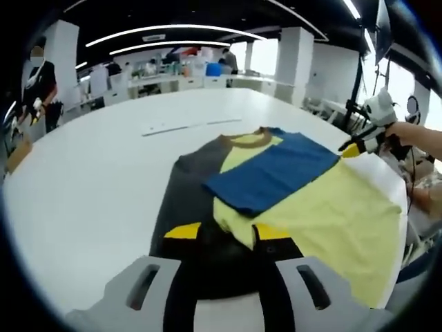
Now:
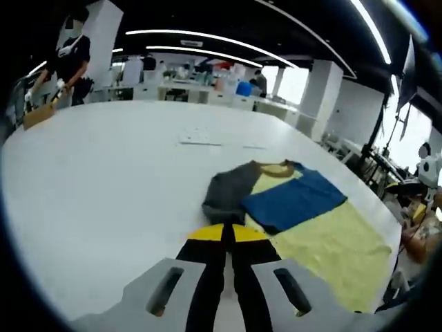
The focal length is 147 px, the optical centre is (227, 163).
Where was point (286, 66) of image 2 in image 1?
[254, 39]
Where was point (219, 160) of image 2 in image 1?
[184, 143]
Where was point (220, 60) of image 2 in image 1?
[186, 47]
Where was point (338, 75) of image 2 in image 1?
[309, 40]
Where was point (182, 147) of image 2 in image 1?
[146, 139]
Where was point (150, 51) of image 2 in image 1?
[114, 56]
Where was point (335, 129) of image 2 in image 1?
[316, 92]
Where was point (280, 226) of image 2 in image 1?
[259, 206]
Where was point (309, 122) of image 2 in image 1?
[288, 90]
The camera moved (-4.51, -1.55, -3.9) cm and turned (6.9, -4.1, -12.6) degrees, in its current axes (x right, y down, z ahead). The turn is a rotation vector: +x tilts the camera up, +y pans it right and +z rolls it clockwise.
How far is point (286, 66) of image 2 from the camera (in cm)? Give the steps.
In image 1: (254, 39)
Lens distortion: too large to triangulate
Estimated depth ≈ 468.1 cm
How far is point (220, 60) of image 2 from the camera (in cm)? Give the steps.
In image 1: (186, 47)
Lens distortion: too large to triangulate
Estimated depth ≈ 533.7 cm
